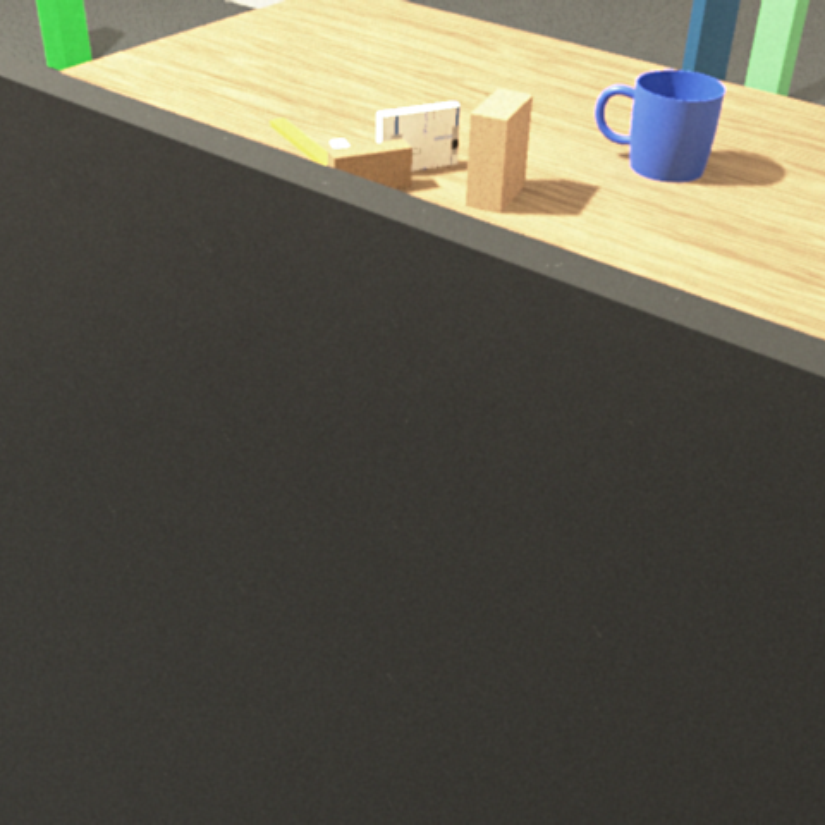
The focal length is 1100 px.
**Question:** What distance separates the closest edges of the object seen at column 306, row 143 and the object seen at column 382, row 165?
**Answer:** 2.2 cm

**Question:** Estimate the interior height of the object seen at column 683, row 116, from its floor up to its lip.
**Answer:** 8.4 cm

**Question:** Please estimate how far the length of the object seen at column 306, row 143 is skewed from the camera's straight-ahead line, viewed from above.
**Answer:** 32°

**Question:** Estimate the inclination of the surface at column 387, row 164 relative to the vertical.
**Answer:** 0°

